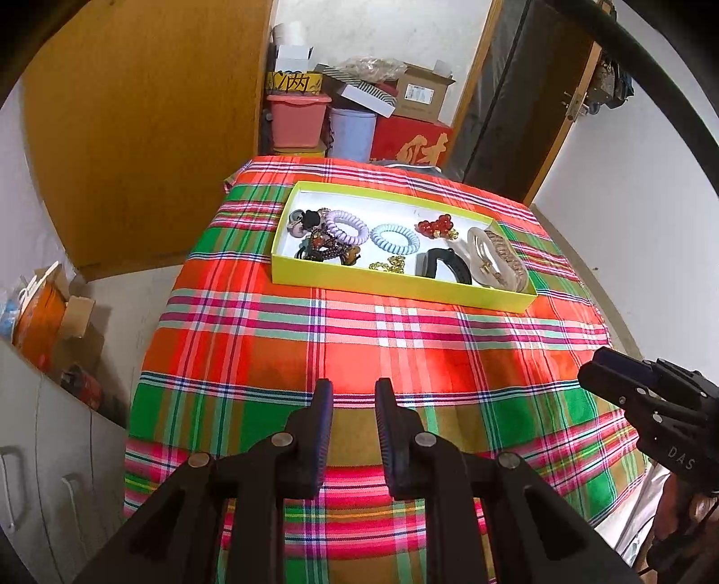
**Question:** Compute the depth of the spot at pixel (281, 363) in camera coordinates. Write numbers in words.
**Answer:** twenty centimetres

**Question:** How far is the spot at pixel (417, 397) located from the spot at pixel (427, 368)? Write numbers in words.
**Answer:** three centimetres

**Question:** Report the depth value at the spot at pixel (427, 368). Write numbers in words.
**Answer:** twenty-two centimetres

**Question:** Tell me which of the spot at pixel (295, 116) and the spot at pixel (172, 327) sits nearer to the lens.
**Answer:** the spot at pixel (172, 327)

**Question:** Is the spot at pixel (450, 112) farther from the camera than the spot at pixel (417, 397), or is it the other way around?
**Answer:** the spot at pixel (450, 112)

